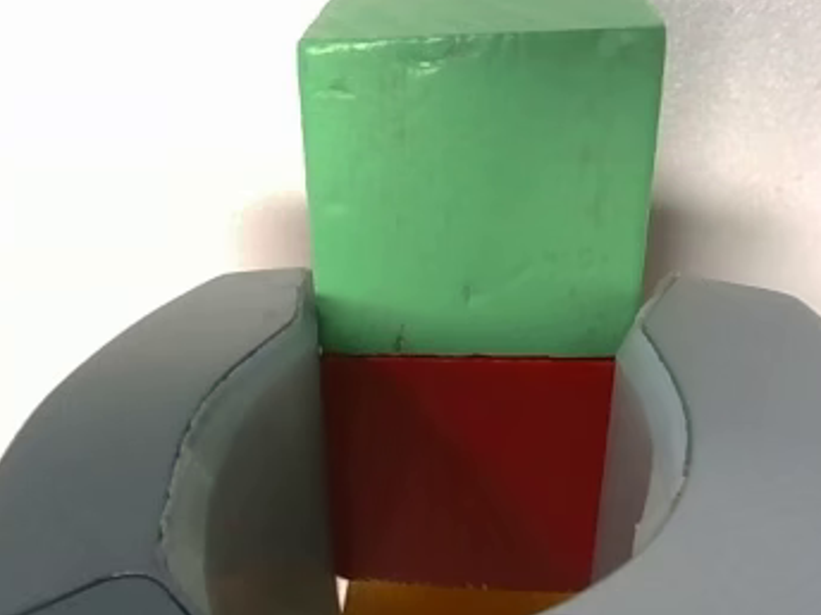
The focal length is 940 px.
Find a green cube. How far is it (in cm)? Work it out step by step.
Pixel: (483, 158)
Edges: (306, 165), (652, 165)
Apparent size = 652 - 306 = 346 px
Actual size ≈ 3.8 cm
Distance from the camera = focal length · actual size / apparent size = 940 · 3.8 / 346 = 10.3 cm
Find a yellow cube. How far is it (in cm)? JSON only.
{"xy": [445, 609], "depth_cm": 13.0}
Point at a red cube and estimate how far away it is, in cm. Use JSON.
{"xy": [464, 473], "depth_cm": 11.9}
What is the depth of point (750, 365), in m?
0.089
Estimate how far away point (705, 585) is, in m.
0.066
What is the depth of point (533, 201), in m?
0.102
